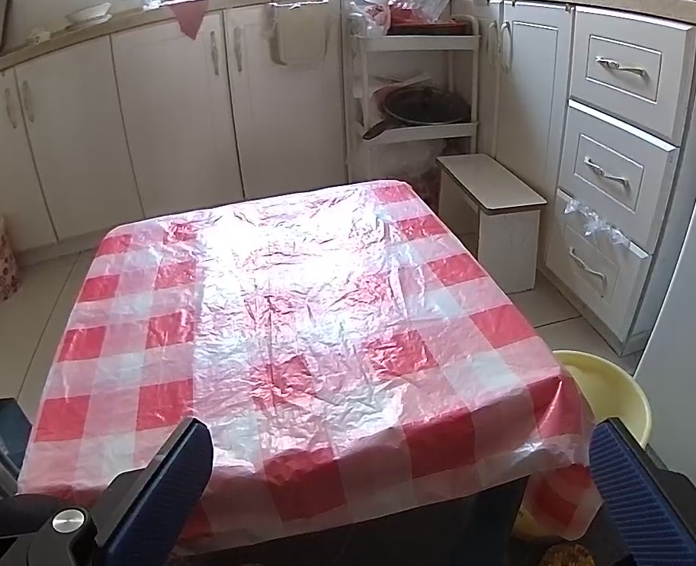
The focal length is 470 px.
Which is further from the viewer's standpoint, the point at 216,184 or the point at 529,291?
the point at 216,184

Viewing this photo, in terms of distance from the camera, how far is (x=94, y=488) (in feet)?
1.024

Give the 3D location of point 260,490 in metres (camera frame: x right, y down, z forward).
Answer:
(-0.069, 0.155, 0.325)

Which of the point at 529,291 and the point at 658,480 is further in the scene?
the point at 529,291

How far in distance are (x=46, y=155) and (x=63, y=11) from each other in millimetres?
733

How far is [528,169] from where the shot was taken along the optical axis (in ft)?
3.813

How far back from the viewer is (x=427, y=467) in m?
0.351

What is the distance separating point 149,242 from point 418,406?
48.2 centimetres

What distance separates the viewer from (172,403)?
15.61 inches

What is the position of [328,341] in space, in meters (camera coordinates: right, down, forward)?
(-0.020, 0.057, 0.457)

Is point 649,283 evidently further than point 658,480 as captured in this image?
Yes

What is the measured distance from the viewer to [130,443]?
355mm

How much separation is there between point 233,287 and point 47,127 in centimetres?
128.0

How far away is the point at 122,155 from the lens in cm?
142.9

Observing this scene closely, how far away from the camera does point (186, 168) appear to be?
1511 millimetres

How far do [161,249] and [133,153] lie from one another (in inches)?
39.54

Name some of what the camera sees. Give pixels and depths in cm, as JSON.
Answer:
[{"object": "white stool", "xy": [501, 223], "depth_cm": 109.5}, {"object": "wrinkled red-and-white checked plastic cloth", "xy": [310, 329], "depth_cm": 47.4}, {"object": "wheeled rack", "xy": [413, 101], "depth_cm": 141.0}]

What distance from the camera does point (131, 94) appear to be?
1.327 metres
